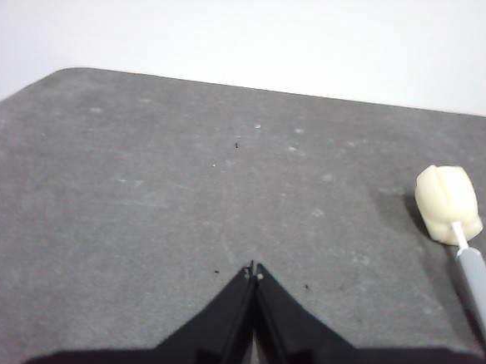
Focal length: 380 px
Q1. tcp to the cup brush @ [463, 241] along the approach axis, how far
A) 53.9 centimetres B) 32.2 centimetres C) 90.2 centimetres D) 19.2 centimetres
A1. D

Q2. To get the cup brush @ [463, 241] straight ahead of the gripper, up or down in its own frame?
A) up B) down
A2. B

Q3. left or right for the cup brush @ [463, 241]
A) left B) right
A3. B

